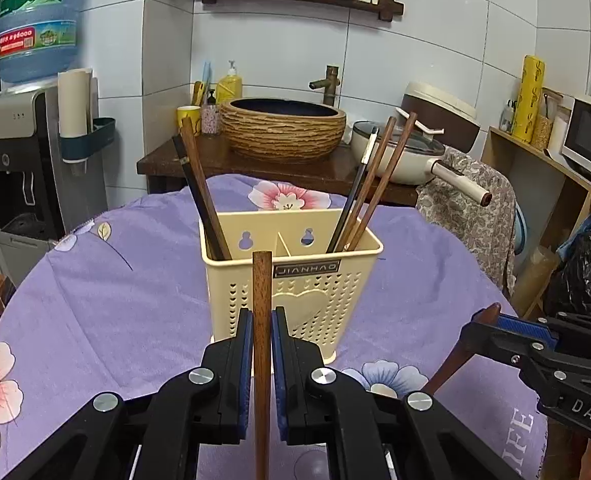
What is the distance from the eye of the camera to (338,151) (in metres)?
1.021

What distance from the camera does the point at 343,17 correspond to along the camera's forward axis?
3.086 feet

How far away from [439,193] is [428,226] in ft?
0.965

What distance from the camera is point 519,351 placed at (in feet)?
0.393

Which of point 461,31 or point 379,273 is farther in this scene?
point 461,31

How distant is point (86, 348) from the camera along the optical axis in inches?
10.85

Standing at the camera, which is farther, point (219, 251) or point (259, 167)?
point (259, 167)

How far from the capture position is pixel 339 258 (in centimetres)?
23.7

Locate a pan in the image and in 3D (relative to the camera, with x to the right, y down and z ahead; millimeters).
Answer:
(411, 159), at (305, -206, 753)

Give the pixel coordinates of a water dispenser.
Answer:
(26, 159)

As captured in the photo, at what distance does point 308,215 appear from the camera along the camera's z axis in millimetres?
290

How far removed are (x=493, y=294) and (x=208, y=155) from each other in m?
0.794

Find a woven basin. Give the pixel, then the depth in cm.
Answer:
(284, 134), 77.3 cm

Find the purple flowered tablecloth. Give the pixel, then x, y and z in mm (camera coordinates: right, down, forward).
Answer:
(112, 281), at (-250, 58, 372)

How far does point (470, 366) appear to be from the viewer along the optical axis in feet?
1.058

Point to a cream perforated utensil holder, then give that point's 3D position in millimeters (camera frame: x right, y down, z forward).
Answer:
[305,296], at (8, 46, 249)

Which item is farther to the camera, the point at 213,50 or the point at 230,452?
the point at 213,50

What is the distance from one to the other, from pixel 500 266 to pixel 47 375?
3.921 feet

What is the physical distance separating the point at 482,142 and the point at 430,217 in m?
0.672

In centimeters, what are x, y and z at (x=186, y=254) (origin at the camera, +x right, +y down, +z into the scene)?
(-16.2, 2.3, 44.6)

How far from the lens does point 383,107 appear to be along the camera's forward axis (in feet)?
3.683

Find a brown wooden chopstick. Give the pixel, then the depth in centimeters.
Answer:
(263, 281), 12.5 centimeters

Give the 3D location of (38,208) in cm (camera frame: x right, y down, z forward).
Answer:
(-69.2, -8.4, 62.9)
